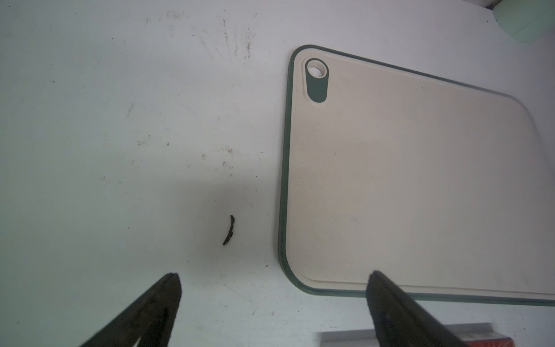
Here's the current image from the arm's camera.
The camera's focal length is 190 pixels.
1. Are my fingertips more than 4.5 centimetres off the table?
Yes.
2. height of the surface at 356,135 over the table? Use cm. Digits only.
0.0
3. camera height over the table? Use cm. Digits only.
19.4
